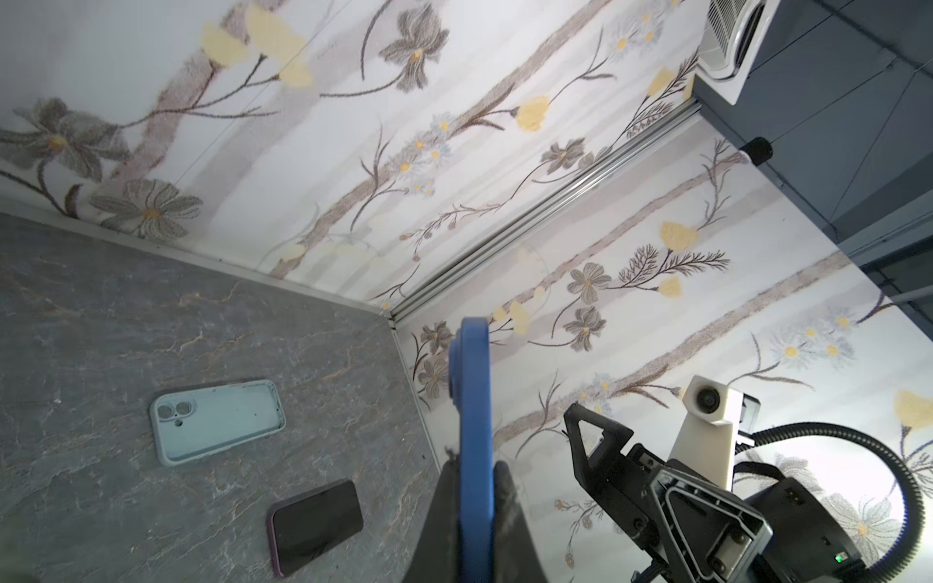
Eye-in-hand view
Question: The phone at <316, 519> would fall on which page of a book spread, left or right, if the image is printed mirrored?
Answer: Right.

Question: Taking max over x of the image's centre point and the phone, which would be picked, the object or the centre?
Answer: The centre.

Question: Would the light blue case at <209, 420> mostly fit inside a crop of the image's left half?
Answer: Yes.

